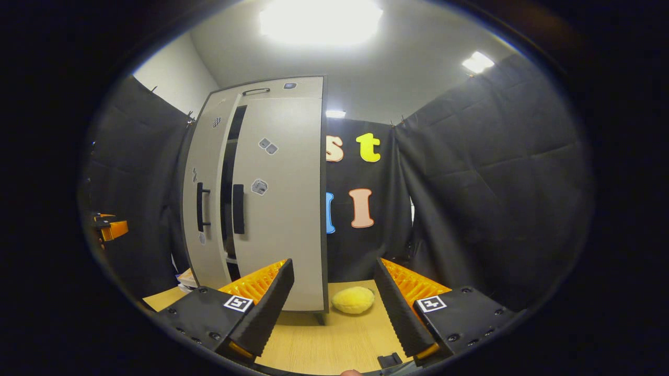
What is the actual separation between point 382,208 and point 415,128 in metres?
0.76

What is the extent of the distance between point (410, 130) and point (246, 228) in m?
1.31

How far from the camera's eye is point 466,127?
64.1 centimetres

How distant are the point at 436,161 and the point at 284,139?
2.979ft

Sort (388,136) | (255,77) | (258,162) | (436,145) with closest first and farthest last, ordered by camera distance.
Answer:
(258,162)
(436,145)
(388,136)
(255,77)

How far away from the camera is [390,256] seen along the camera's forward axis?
116.2 cm

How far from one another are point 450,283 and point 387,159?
1.16 metres

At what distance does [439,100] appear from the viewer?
80.5cm

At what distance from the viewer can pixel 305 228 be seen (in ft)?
1.44

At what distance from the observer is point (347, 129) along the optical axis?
1315 mm

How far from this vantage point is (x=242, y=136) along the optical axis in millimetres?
443

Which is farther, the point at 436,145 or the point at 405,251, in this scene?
the point at 405,251

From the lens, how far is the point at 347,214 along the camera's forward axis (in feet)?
3.96

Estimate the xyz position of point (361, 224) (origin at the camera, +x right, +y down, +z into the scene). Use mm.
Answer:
(197, 279, 1214)

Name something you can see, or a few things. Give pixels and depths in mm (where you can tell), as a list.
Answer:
- table (313, 339)
- yellow plush ball (354, 301): 522 mm
- cabinet (277, 198): 437 mm

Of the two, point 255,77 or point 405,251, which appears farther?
point 255,77

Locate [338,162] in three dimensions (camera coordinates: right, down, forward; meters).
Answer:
(0.030, -0.258, 1.256)

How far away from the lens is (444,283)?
0.68m
